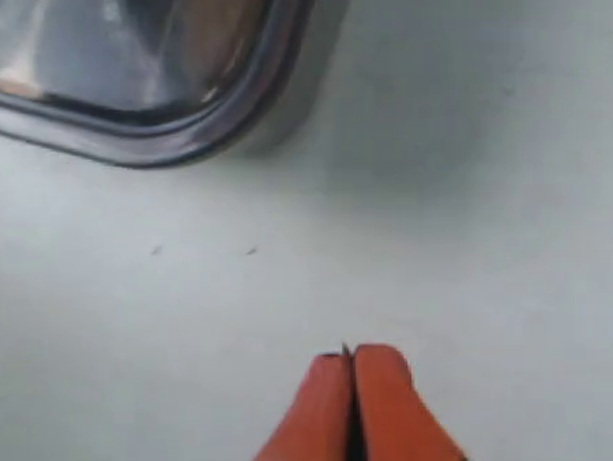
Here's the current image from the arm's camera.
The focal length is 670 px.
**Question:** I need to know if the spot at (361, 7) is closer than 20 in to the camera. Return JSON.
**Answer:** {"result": true}

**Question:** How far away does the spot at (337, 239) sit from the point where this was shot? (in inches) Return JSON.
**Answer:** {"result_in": 9.4}

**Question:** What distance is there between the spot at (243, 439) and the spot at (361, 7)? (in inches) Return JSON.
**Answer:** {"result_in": 6.4}

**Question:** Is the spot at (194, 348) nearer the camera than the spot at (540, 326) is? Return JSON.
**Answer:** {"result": false}

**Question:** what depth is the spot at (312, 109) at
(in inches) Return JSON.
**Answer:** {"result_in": 9.6}

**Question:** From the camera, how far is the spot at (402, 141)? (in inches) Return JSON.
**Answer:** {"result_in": 9.2}

